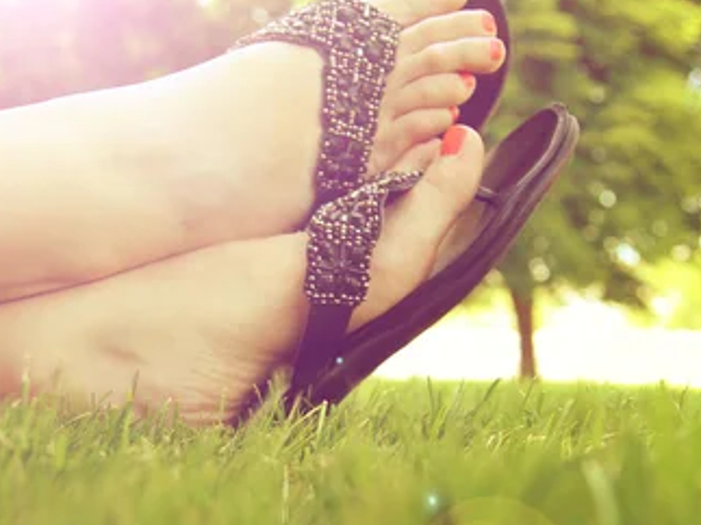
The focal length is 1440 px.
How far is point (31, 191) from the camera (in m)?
0.61
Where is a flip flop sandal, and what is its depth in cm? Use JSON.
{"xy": [437, 293], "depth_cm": 70.6}
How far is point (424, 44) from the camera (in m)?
0.81
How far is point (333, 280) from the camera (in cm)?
66.8
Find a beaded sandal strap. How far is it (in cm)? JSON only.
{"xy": [341, 267], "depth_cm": 67.0}
